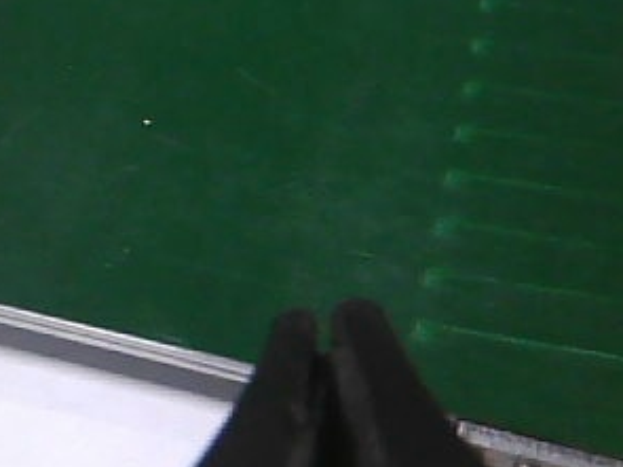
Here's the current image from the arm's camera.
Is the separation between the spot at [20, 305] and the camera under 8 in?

no

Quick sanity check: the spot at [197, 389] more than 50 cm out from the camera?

no

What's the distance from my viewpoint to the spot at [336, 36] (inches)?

Roughly 12.3 in from the viewpoint.

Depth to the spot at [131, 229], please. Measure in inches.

About 11.7 in.

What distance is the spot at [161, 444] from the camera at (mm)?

The depth is 348 mm.

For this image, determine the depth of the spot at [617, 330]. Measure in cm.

Roughly 28.1 cm from the viewpoint.

